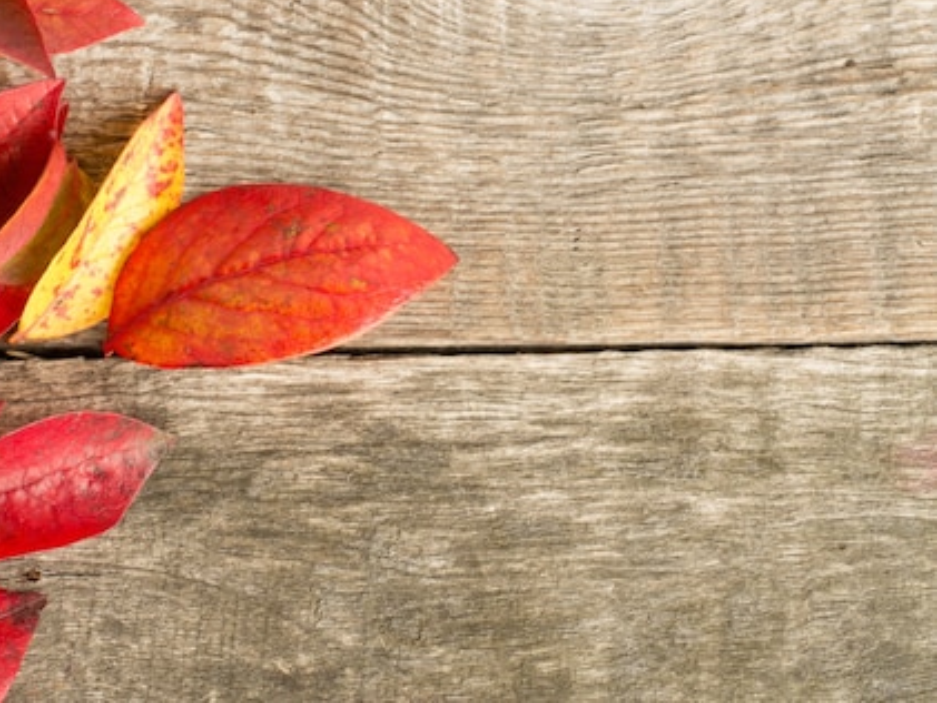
**Question:** What's the grasp width for the red leaf at pixel [265, 279]?
**Answer:** Approx. 2.5 cm.

**Question:** how long is the red leaf at pixel [265, 279]
**Answer:** Approx. 5.0 cm.

**Question:** If you measured the yellow leaf at pixel [110, 230] with a tape, what would you get along its longest side?
**Answer:** Approx. 4.1 cm.

**Question:** What's the 3D distance the yellow leaf at pixel [110, 230] to the red leaf at pixel [265, 279]?
**Answer:** Approx. 2.4 cm.

